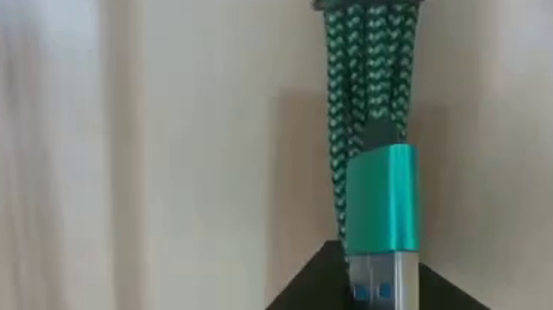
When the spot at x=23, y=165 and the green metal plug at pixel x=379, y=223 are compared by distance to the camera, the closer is the green metal plug at pixel x=379, y=223.
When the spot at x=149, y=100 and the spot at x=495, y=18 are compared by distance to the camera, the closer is the spot at x=495, y=18.
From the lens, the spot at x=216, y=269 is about 123 mm away.
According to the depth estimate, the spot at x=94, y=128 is 124 mm from the camera.
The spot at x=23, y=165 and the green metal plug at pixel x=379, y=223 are 103 mm apart.
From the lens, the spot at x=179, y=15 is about 110 mm away.
